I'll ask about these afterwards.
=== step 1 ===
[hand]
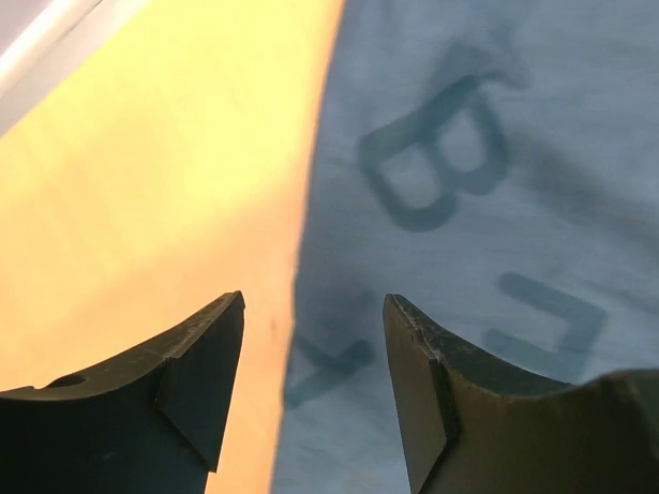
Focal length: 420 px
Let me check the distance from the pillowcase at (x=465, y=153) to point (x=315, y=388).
About 4.9 in apart.

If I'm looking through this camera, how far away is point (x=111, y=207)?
8.8 in.

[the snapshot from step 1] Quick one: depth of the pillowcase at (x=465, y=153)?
Roughly 6.5 in from the viewpoint.

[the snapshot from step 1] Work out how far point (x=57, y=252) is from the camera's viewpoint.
That's 9.4 in.

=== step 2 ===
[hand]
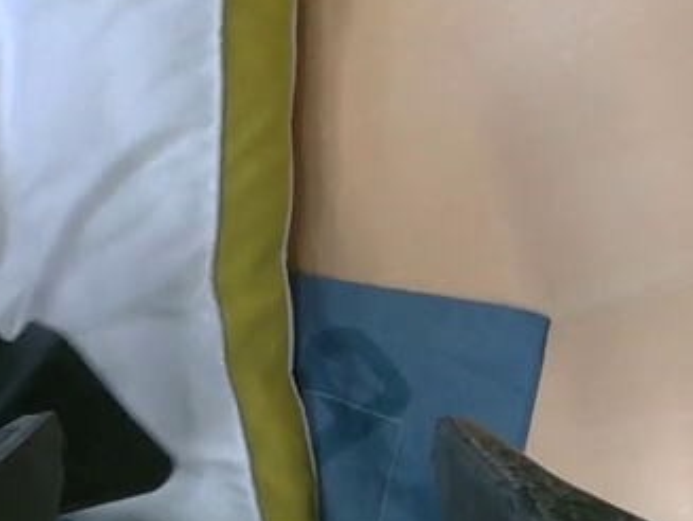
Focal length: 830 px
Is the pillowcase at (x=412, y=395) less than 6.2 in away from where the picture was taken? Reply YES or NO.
NO

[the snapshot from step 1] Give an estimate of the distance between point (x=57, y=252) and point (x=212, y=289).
Roughly 4.1 in in a straight line.

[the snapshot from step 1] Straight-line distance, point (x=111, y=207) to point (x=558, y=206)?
It's about 8.4 in.

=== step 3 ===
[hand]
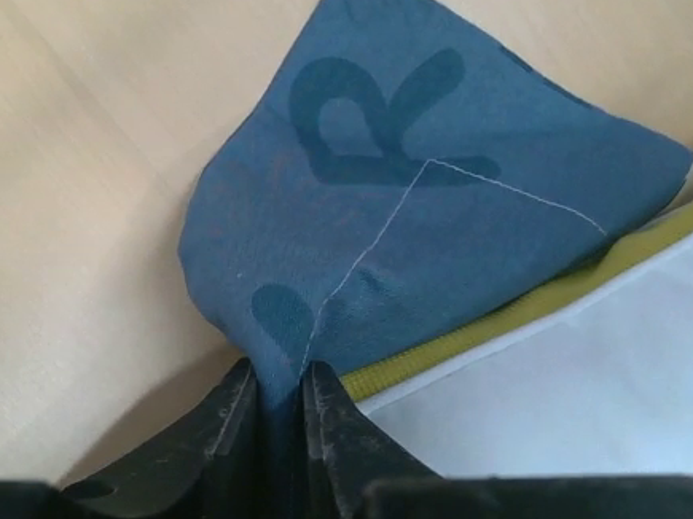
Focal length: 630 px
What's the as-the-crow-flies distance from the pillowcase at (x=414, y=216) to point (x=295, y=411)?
Close to 2.8 in.

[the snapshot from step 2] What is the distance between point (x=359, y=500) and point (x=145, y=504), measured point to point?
Roughly 3.2 in in a straight line.

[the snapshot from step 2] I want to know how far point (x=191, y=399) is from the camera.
The camera is 12.3 in from point (x=191, y=399).

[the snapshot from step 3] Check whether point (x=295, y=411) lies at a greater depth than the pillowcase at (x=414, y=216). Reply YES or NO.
NO

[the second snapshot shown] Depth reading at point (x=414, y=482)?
Roughly 12.3 in.

